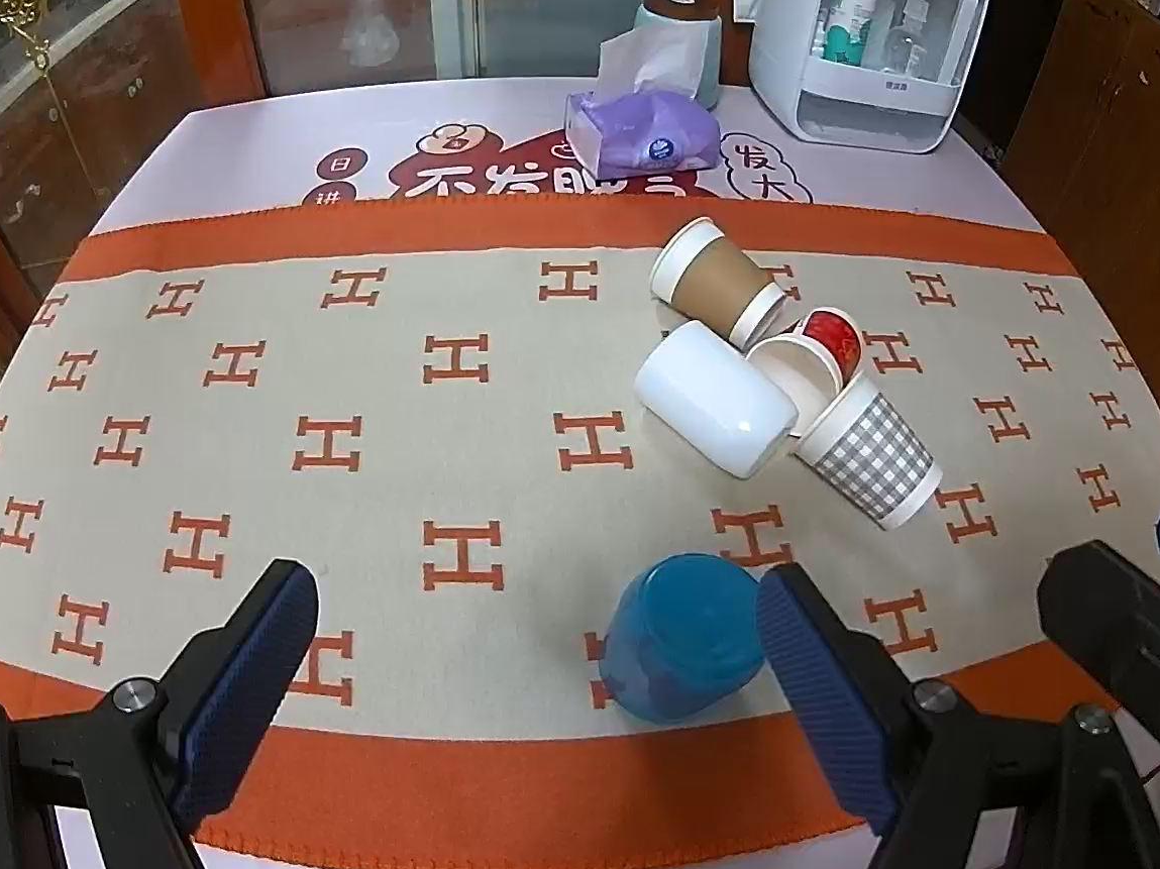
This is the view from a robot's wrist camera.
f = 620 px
toward the blue plastic cup near (681, 638), the camera-relative depth direction for the white cup near (693, 378): closer
the on-screen vertical direction for getting the white cup near (693, 378) to the blue plastic cup near (681, 638) is down
